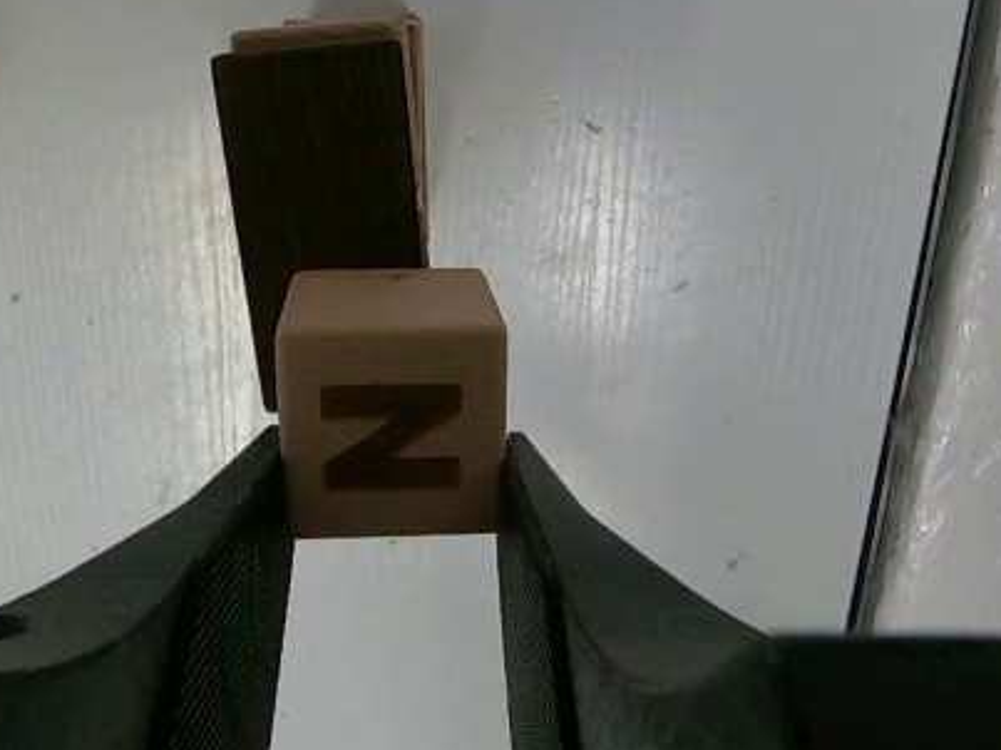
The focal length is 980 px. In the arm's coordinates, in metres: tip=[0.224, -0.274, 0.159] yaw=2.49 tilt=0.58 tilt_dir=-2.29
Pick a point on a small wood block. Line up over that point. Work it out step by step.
Small wood block: at (393, 356)
Spot straight below the gripper: (397, 446)
Error right in the picture ≈ -0.001 m
Error up in the picture ≈ 0.022 m
Picture right, in the arm's axes = (cos(yaw), sin(yaw)) = (cos(2.49), sin(2.49)) = (-0.795, 0.606)
Picture up, in the arm's axes = (-sin(yaw), cos(yaw)) = (-0.606, -0.795)
Move = error right × picture right + error up × picture up = -0.001 × (-0.795, 0.606) + 0.022 × (-0.606, -0.795) = (-0.013, -0.018) m
Goal = tip + move = (0.224, -0.274) + (-0.013, -0.018) = (0.211, -0.292) m
Length of the move = √((-0.013)² + (-0.018)²) = 0.022 m
Lined up to begin with (within 0.02 m)? 0.022 ≥ 0.02, so no
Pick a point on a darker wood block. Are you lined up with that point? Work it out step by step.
Darker wood block: at (316, 120)
Spot straight below the gripper: (397, 446)
Error right in the picture ≈ -0.014 m
Error up in the picture ≈ 0.047 m
Picture right, in the arm's axes = (cos(yaw), sin(yaw)) = (cos(2.49), sin(2.49)) = (-0.795, 0.606)
Picture up, in the arm's axes = (-sin(yaw), cos(yaw)) = (-0.606, -0.795)
Move = error right × picture right + error up × picture up = -0.014 × (-0.795, 0.606) + 0.047 × (-0.606, -0.795) = (-0.017, -0.046) m
Goal = tip + move = (0.224, -0.274) + (-0.017, -0.046) = (0.207, -0.320) m
Length of the move = √((-0.017)² + (-0.046)²) = 0.049 m
Lined up (within 0.02 m)? 0.049 ≥ 0.02, so no
